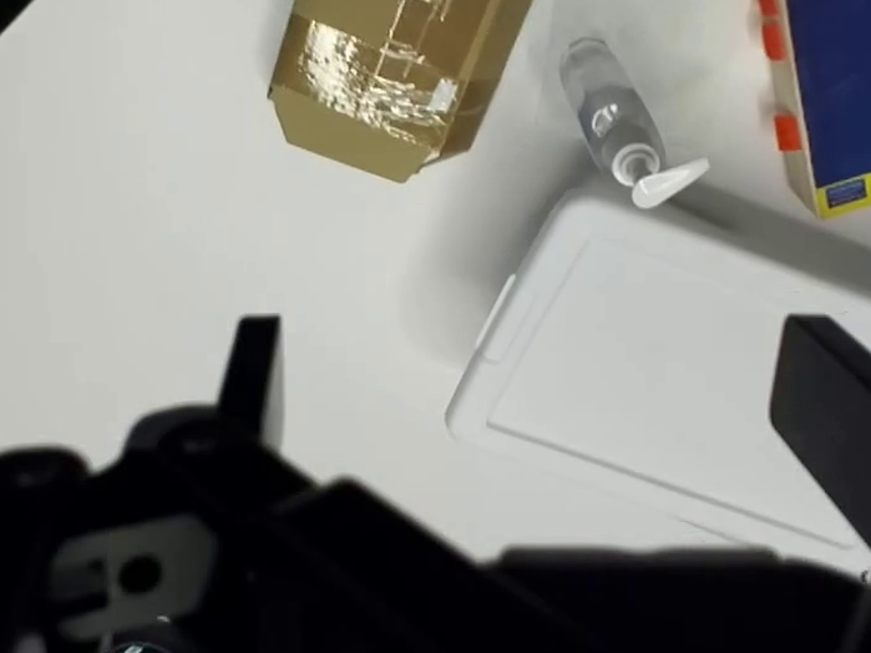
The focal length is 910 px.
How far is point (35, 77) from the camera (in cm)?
66.3
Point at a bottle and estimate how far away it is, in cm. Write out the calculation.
Position in the image: (621, 132)
Edges: (590, 150), (643, 104)
Apparent size = sqrt((643 - 590)^2 + (150 - 104)^2) = 70 px
True size: about 4.0 cm
Distance = focal length * true size / apparent size = 910 * 4.0 / 70 = 52.0 cm
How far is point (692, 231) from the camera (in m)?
0.552
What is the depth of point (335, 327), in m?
0.745
